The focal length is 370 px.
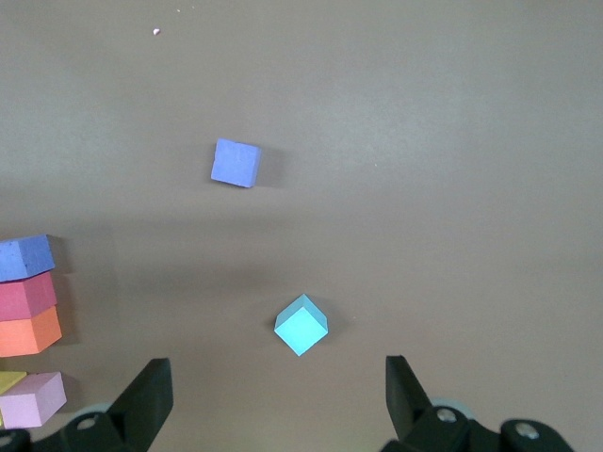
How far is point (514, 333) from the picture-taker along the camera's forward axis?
62.3cm

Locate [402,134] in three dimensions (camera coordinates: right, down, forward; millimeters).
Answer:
(155, -146, 570)

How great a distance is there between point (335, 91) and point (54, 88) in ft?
1.446

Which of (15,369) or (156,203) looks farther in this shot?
(15,369)

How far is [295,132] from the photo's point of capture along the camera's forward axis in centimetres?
57.2

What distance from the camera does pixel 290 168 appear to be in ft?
1.906

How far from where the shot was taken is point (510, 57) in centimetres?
54.9

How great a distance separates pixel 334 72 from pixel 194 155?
253 mm

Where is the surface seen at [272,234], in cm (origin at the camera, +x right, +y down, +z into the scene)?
(-5.1, 1.1, 59.9)

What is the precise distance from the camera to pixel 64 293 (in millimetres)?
621

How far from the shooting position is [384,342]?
2.061 feet

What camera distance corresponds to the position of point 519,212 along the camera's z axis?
588mm

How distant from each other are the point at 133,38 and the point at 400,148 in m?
0.446

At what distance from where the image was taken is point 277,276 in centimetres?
61.1

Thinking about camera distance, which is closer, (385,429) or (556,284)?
(556,284)

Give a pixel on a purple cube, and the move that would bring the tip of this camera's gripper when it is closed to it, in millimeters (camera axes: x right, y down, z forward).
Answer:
(236, 163), offset (-85, -152, 360)

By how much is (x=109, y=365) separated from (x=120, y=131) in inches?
16.05
